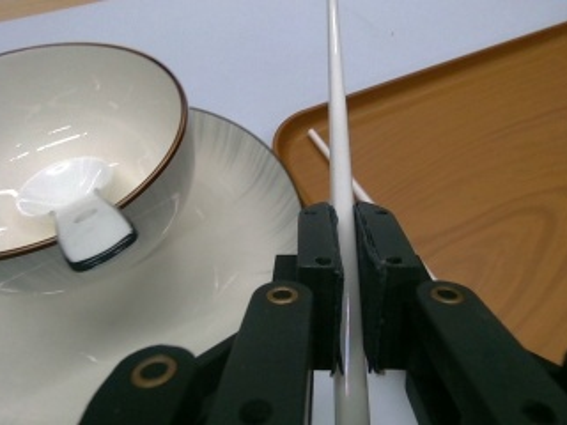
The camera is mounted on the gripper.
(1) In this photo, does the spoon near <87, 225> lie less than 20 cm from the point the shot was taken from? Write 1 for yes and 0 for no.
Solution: 1
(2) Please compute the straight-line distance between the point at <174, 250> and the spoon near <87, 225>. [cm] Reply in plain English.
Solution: A string stretched from the point at <174, 250> to the spoon near <87, 225> would measure 8.8 cm.
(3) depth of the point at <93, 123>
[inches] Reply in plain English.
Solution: The point at <93, 123> appears at a camera distance of 7.4 in.
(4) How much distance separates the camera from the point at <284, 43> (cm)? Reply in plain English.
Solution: The depth of the point at <284, 43> is 30.2 cm.
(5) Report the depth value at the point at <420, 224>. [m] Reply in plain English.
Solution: Along the camera's viewing axis, the point at <420, 224> is 0.200 m out.
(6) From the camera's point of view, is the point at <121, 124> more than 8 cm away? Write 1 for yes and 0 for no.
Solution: 1
